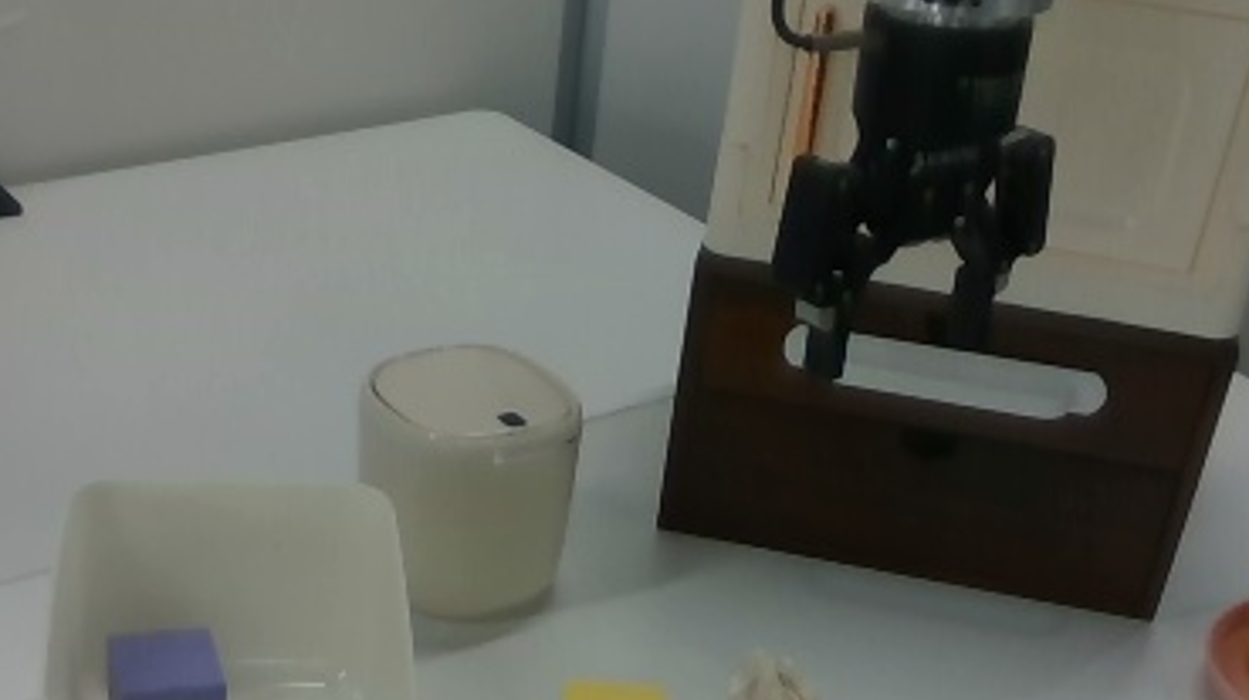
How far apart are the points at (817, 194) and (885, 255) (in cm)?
4.8
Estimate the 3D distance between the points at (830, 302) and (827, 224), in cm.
4.3
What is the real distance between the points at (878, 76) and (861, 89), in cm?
1.5
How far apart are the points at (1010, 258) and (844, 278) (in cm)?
10.5
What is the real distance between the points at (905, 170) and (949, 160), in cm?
2.7
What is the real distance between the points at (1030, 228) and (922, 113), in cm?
11.6
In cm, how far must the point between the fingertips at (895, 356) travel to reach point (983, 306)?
5.0
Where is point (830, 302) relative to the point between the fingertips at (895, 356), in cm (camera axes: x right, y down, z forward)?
-3.8, -1.9, -5.0
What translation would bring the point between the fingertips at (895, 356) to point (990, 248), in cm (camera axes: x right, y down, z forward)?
4.3, -5.0, -1.5
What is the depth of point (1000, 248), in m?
0.991
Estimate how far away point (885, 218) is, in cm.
94.4
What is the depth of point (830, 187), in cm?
91.4
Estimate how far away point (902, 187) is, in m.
0.939
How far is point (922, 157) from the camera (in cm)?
93.8
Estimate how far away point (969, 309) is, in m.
1.013
